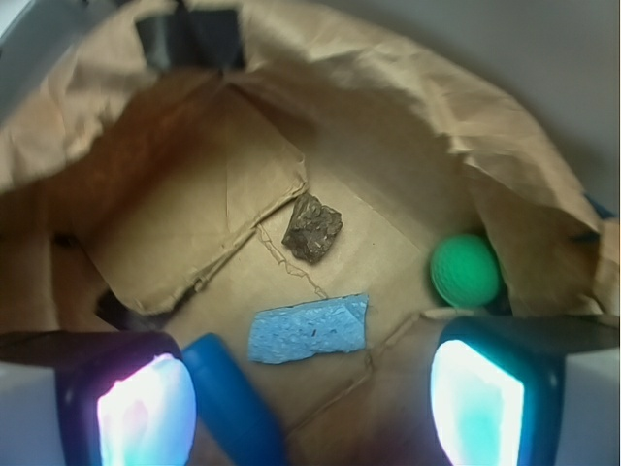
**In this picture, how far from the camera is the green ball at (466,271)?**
Roughly 16.2 centimeters.

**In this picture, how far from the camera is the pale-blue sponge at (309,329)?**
Roughly 17.6 centimeters.

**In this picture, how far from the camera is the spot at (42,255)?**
Roughly 15.2 centimeters.

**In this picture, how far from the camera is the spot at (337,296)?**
Roughly 19.9 centimeters.

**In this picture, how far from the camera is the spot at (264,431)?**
Roughly 16.9 centimeters.

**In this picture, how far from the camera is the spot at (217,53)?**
Roughly 11.9 centimeters.

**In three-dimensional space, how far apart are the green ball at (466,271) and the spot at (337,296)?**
Roughly 7.5 centimeters.

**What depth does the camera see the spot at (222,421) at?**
Roughly 16.7 centimeters.

